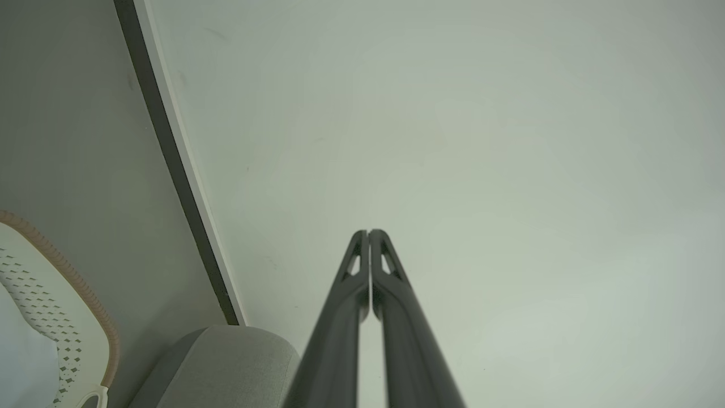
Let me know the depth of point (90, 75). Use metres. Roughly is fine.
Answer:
The camera is 0.46 metres from point (90, 75).
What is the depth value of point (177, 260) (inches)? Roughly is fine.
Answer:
About 28 inches from the camera.
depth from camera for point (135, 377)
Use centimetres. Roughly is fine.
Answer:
Roughly 57 centimetres.
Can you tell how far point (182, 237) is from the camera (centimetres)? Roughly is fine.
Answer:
Looks like 72 centimetres.
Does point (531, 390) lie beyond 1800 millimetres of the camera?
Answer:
no
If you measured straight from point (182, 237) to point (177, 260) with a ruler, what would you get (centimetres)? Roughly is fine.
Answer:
approx 6 centimetres
